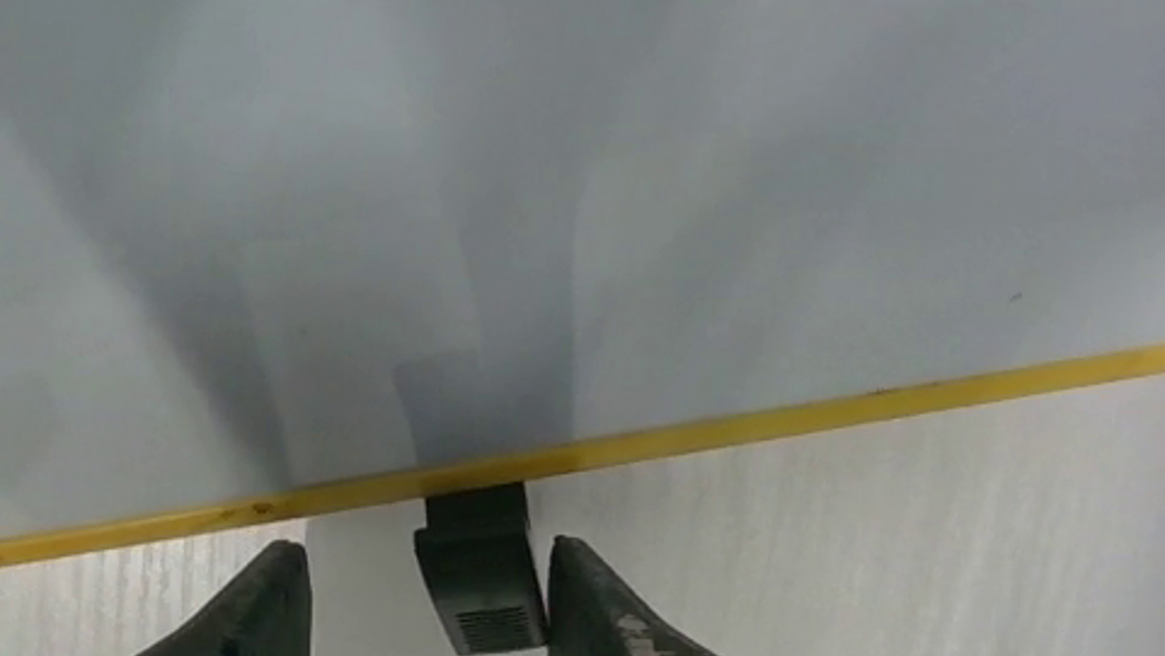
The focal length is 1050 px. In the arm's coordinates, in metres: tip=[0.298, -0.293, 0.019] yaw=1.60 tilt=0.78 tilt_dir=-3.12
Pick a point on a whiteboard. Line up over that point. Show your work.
Whiteboard: at (3, 192)
Going straight down, the gripper lands at: (425, 567)
Gap right in the picture ≈ -0.054 m
Gap up in the picture ≈ 0.052 m
Picture right, in the arm's axes = (cos(yaw), sin(yaw)) = (cos(1.60), sin(1.60)) = (-0.029, 1.000)
Picture up, in the arm's axes = (-sin(yaw), cos(yaw)) = (-1.000, -0.029)
Move = gap right × picture right + gap up × picture up = -0.054 × (-0.029, 1.000) + 0.052 × (-1.000, -0.029) = (-0.050, -0.056) m
Target = tip + move = (0.298, -0.293) + (-0.050, -0.056) = (0.248, -0.349) m
Length of the move = √((-0.050)² + (-0.056)²) = 0.075 m
Lined up to begin with (within 0.02 m)? 0.075 ≥ 0.02, so no
